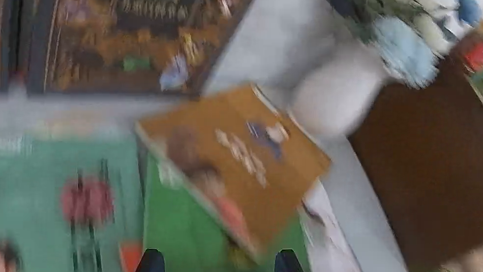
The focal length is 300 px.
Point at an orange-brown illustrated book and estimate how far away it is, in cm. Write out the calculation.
Pixel: (245, 166)
Edges: (189, 101), (295, 213)
Apparent size = √((295 − 189)² + (213 − 101)²) = 154 px
Actual size ≈ 16.6 cm
Distance = focal length × actual size ÷ apparent size = 300 × 16.6 ÷ 154 = 32.3 cm
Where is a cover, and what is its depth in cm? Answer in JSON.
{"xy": [23, 245], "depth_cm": 18.2}
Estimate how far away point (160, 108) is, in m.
0.320
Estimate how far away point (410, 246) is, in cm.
40.0
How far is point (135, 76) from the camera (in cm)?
28.6
